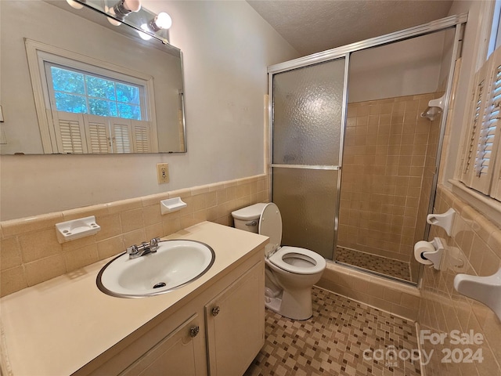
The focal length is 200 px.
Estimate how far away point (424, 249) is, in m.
1.10
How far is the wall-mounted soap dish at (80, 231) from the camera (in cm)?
83.6
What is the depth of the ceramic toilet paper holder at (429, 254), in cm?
105.6
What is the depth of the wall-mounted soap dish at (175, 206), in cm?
118.9
